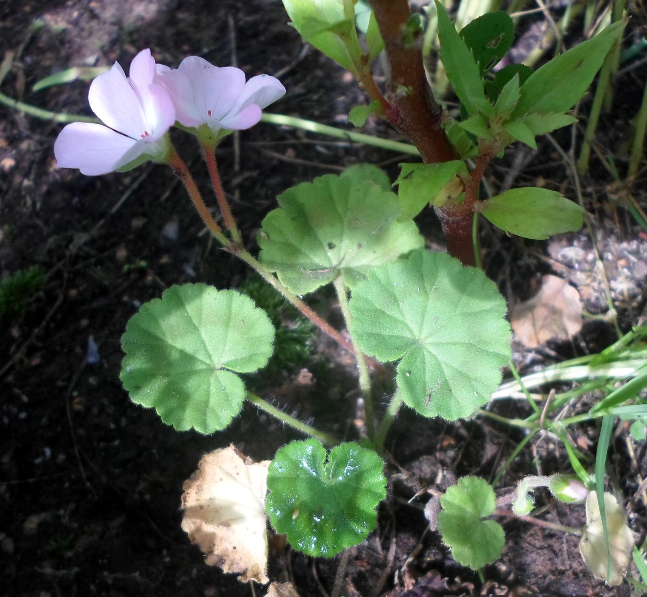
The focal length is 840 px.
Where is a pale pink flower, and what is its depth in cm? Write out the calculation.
Pixel: (217, 95)
Edges: (158, 79), (276, 100)
Apparent size = √((276 - 158)² + (100 - 79)²) = 120 px
Actual size ≈ 2.6 cm
Depth = focal length × actual size / apparent size = 840 × 2.6 / 120 = 18.2 cm
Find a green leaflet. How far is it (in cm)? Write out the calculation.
Pixel: (435, 330)
Edges: (381, 266), (488, 399)
Apparent size = √((488 - 381)² + (399 - 266)²) = 171 px
Actual size ≈ 4.1 cm
Depth = focal length × actual size / apparent size = 840 × 4.1 / 171 = 20.1 cm
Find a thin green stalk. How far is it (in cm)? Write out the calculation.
Pixel: (358, 358)
Edges: (339, 276), (371, 440)
Apparent size = √((371 - 339)² + (440 - 276)²) = 167 px
Actual size ≈ 4.3 cm
Depth = focal length × actual size / apparent size = 840 × 4.3 / 167 = 21.6 cm
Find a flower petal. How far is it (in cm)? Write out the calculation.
Pixel: (93, 148)
Edges: (53, 146), (143, 151)
Apparent size = √((143 - 53)² + (151 - 146)²) = 90 px
Actual size ≈ 1.9 cm
Depth = focal length × actual size / apparent size = 840 × 1.9 / 90 = 17.7 cm
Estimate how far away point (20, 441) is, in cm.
24.1
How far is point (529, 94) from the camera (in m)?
0.177
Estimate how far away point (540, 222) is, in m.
0.183
